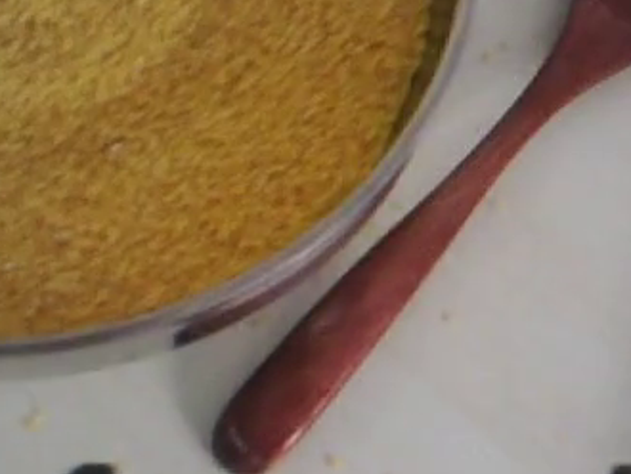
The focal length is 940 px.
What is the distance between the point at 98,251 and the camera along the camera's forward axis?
15.4 centimetres

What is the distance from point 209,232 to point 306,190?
1.8 centimetres

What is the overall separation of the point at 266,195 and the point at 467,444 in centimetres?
7.3

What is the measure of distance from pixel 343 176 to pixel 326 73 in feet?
0.067

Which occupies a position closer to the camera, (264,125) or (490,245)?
(264,125)

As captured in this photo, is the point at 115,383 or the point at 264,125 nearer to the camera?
the point at 264,125

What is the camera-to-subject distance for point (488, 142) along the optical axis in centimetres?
20.8

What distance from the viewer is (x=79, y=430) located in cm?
18.9

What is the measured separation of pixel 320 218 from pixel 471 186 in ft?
0.186

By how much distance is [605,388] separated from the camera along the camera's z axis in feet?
0.660

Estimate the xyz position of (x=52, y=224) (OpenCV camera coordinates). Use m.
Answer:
(-0.042, -0.002, 0.156)

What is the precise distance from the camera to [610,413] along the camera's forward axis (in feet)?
0.654

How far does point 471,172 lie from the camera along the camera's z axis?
20.5 cm

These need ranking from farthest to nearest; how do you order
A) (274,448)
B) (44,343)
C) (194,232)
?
(274,448) → (194,232) → (44,343)

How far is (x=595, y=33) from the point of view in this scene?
22.1cm

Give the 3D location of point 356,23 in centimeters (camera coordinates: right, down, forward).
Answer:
(0.7, -3.8, 17.2)

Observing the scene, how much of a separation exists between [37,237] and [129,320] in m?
0.027

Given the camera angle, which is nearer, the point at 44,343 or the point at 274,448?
the point at 44,343

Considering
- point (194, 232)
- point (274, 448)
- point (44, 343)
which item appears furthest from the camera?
point (274, 448)

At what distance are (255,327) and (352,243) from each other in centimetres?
2.9

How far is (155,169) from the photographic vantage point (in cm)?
16.2

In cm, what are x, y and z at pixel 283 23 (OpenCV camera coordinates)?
(-0.6, -3.8, 17.3)

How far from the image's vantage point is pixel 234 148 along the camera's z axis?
0.538ft
